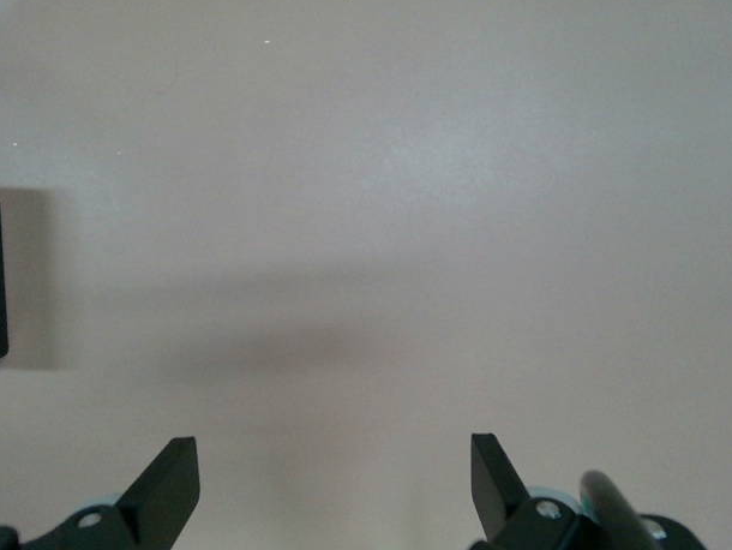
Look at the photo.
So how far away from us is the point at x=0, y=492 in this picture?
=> 68.6 centimetres
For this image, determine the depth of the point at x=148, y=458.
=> 67.2 centimetres
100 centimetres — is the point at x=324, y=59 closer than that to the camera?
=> yes
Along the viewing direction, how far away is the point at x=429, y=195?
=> 60.6 centimetres
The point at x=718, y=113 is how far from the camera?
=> 58.0 centimetres
